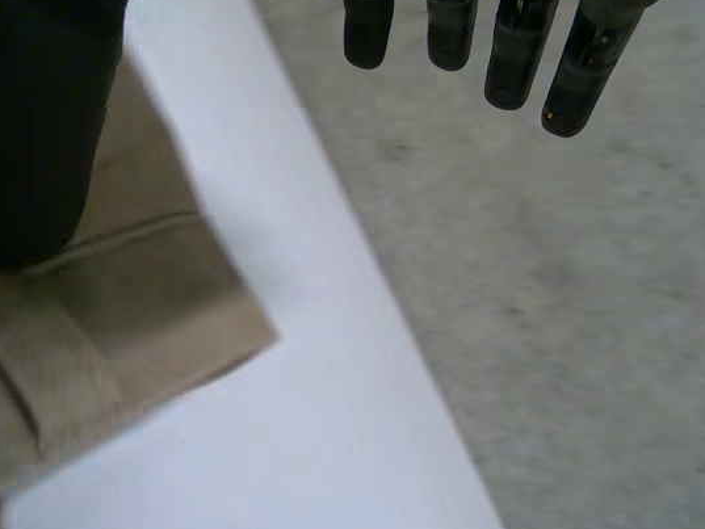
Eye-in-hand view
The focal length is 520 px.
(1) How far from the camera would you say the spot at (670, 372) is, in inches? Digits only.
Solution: 19.4
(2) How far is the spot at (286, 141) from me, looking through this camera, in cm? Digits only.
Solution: 45.4
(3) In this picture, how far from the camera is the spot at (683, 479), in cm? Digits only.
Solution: 50.1
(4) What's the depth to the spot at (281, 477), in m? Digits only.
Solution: 0.241
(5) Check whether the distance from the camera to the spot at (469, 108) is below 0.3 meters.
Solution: No.
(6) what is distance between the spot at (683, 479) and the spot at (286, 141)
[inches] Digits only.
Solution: 19.4
